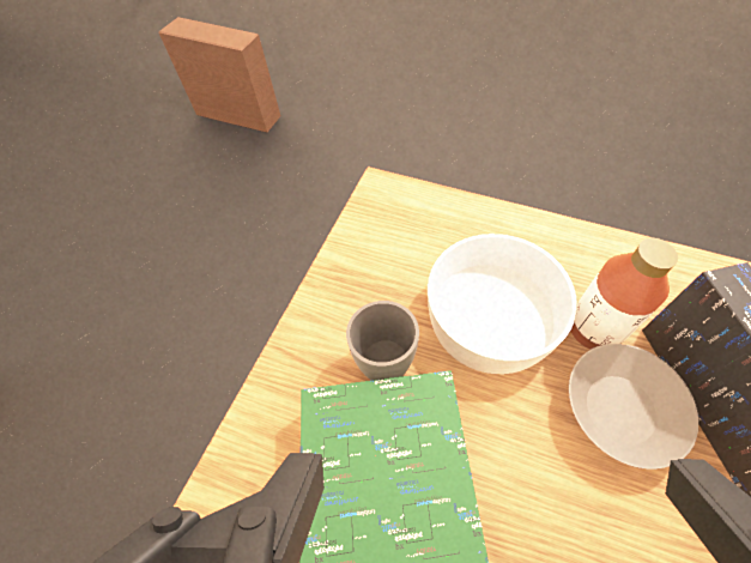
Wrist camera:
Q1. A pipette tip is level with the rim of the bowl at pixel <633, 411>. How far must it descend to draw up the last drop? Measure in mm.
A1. 22

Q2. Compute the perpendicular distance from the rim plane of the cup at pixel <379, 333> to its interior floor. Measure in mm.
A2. 60

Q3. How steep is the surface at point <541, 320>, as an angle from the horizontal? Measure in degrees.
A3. 0

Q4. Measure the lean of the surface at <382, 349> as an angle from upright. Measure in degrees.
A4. 90

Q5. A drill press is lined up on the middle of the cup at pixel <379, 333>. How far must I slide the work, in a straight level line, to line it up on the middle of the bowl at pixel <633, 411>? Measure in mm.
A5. 220

